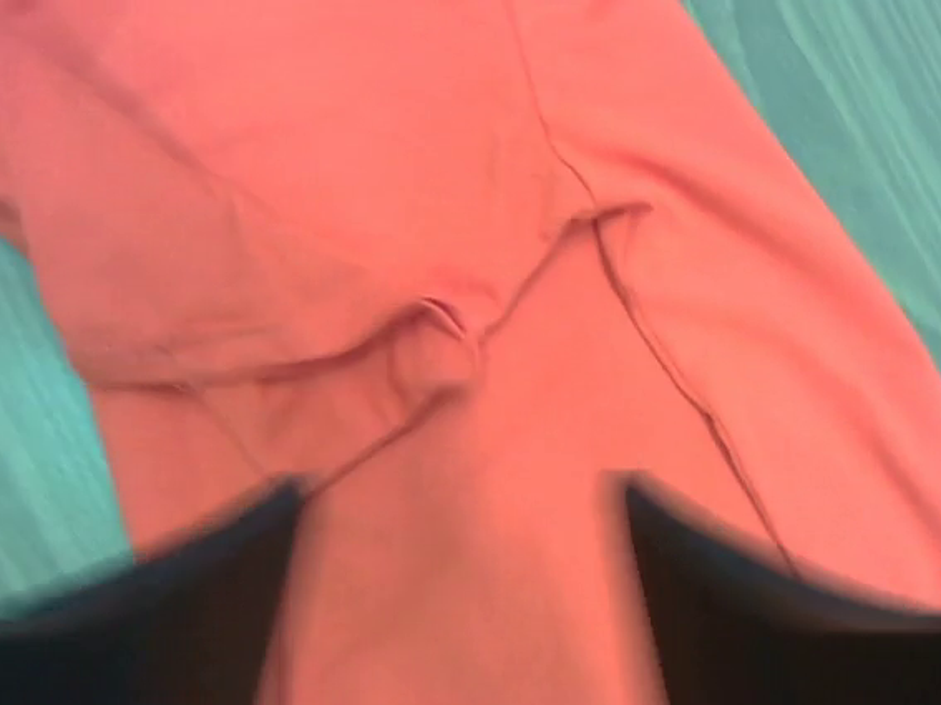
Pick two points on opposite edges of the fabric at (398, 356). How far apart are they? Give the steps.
Real span ~ 27.7 cm
Opposite edges: (117, 490), (795, 169)
Span in the image = sqrt((795 - 117)**2 + (490 - 169)**2) = 750 px
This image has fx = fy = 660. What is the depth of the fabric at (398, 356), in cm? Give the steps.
Depth = focal length * real span / span in the image = 660 * 27.7 / 750 = 24.4 cm
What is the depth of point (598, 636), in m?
0.24
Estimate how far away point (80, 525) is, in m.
0.21
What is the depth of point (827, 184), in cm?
26.8
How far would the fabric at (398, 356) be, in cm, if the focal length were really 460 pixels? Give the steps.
Depth = focal length * real span / span in the image = 460 * 27.7 / 750 = 17.0 cm
